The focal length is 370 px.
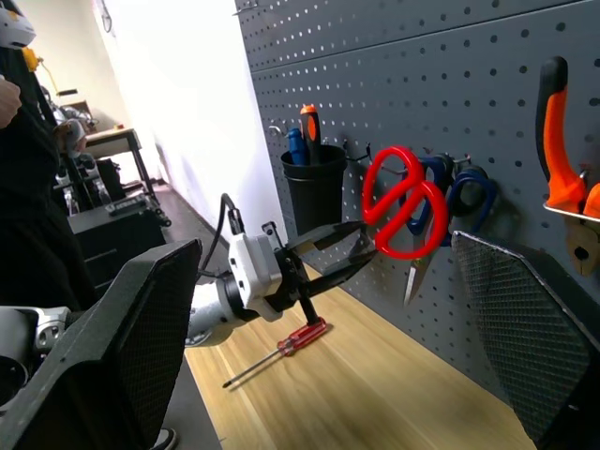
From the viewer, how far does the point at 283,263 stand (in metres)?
0.358

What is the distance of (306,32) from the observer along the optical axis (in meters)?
0.501

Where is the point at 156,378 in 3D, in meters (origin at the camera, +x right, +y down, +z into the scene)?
(-0.027, 0.030, 0.071)

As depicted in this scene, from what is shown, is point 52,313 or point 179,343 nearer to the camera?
point 179,343

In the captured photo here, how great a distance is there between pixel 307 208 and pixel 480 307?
0.391 meters

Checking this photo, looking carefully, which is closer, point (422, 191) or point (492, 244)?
point (492, 244)

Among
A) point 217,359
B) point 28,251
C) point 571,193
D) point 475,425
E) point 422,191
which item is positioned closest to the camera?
point 571,193

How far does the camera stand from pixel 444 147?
0.369 metres

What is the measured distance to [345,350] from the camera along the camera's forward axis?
54.4 centimetres

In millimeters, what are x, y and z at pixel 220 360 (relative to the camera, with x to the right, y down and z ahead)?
(-118, 215, 585)

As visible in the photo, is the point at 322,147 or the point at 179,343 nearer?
the point at 179,343

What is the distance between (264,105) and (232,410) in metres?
0.523

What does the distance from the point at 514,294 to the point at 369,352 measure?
1.595 feet

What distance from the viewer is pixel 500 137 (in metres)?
0.314

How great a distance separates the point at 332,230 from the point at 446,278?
17.9 centimetres

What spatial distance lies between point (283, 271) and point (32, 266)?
2.704 ft

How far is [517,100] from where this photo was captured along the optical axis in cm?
29.1

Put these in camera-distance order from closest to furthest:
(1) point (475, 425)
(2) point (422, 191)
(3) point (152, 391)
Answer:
1. (3) point (152, 391)
2. (2) point (422, 191)
3. (1) point (475, 425)

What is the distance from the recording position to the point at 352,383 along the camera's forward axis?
484 mm

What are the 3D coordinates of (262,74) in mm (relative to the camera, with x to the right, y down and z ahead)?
(-58, -270, 663)

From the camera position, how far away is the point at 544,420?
0.069m

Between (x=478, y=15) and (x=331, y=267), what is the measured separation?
0.254 metres

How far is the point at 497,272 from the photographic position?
0.082 meters
